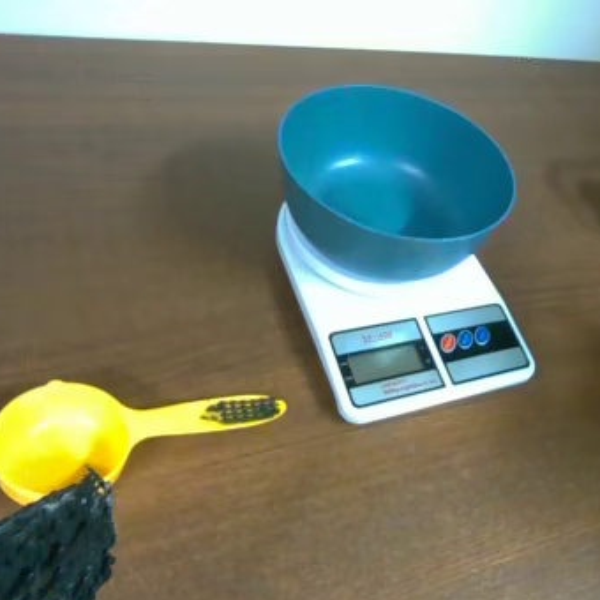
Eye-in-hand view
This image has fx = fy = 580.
To center on the yellow scoop, the arm must translate left.
Relative to my fingers, the scale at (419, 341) is on my right.
Along where the gripper points, the separation between its tips and the scale is 28.3 centimetres.
